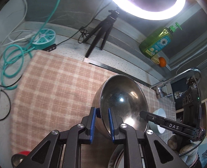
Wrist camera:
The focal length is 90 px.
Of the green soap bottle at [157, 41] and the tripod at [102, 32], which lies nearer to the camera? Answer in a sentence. Between the tripod at [102, 32] and the green soap bottle at [157, 41], the nearer to the camera turns out to be the tripod.
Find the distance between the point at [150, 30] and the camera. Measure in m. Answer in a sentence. In camera coordinates, the point at [150, 30] has a depth of 0.391 m.
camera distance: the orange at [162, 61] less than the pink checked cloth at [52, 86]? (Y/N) N
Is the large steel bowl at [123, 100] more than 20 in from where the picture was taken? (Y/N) N
